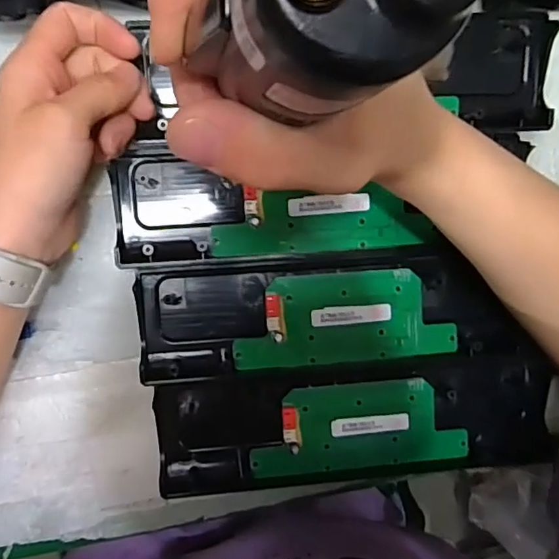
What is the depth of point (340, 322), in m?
0.312
